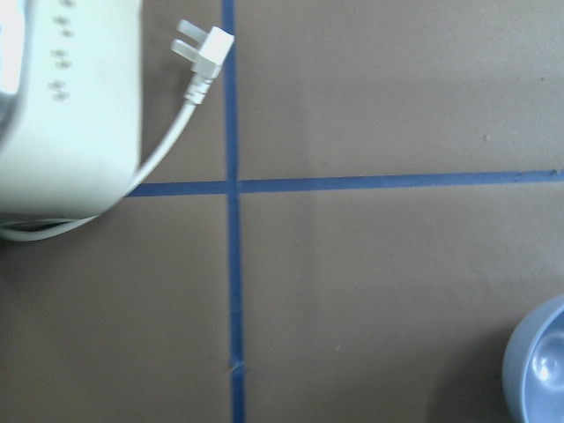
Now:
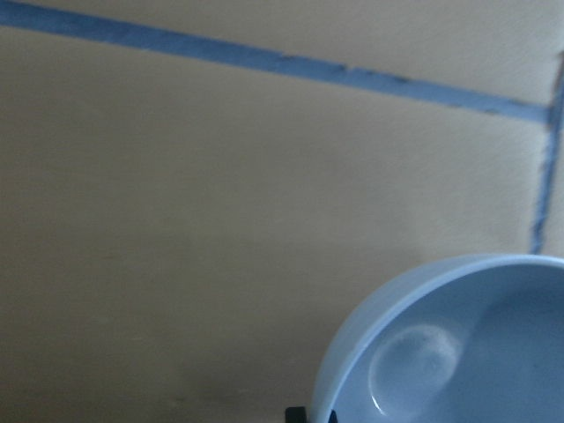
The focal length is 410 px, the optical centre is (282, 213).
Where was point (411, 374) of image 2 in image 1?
out of view
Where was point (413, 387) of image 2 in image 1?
out of view
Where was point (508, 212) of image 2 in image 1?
out of view
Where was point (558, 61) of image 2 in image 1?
out of view
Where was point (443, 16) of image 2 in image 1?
out of view
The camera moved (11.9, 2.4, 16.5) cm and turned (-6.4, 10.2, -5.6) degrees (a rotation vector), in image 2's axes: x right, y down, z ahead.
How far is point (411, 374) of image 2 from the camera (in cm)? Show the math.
Match in image 1: out of view, so can't triangulate
Depth ≈ 20.3 cm
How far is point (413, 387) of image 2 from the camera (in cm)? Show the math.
Match in image 1: out of view, so can't triangulate
Depth ≈ 20.4 cm
